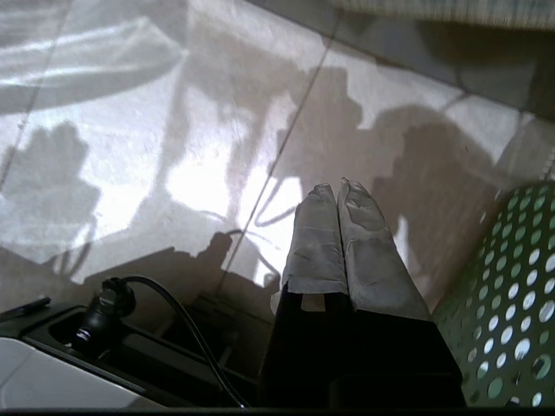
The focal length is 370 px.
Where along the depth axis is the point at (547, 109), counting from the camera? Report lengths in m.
I'd say 0.411 metres.
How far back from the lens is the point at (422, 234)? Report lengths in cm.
49.0 centimetres or so.
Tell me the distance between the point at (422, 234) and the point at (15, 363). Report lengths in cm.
Approximately 44.4 centimetres.
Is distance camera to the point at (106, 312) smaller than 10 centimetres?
Nope.
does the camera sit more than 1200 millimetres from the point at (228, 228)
Nope.
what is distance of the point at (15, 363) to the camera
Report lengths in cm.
Roughly 28.3 centimetres.
